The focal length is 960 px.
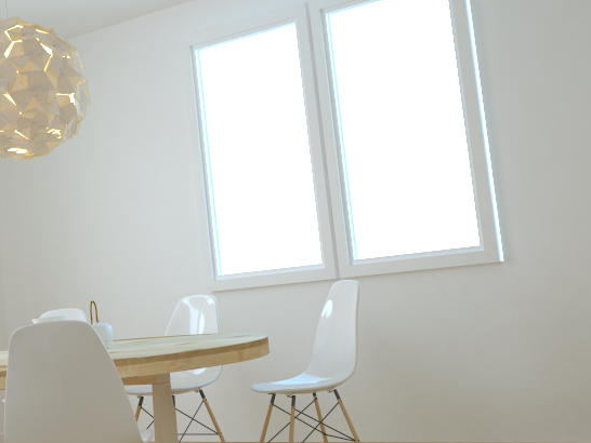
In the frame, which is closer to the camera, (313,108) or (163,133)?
(313,108)

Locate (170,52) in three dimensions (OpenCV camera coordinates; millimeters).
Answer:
(-788, -1069, 6007)

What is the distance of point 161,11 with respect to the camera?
6.04m

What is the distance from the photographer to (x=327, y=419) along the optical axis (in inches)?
213

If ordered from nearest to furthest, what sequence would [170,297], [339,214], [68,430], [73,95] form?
[68,430], [73,95], [339,214], [170,297]

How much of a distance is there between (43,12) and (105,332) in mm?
2532

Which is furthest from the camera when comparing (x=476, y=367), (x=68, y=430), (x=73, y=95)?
(x=476, y=367)

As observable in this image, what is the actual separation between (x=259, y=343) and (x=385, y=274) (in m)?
1.65

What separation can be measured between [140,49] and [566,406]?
3406 millimetres

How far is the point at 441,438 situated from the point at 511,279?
929 millimetres

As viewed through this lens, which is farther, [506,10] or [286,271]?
[286,271]

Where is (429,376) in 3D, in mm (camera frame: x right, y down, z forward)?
(702, 812, 5063)

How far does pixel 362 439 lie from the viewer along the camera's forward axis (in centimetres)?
530

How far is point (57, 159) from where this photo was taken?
658 cm

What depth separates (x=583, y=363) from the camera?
4608 millimetres

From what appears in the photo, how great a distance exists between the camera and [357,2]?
17.1 feet

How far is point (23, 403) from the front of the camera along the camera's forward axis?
120 inches

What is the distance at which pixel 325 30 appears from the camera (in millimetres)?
5335

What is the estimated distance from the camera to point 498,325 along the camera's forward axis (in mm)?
4842

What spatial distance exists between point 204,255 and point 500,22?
2.25m

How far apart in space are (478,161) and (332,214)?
908 millimetres

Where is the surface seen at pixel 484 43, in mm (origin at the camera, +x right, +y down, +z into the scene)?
(966, -911, 4844)

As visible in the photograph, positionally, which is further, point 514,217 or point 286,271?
point 286,271
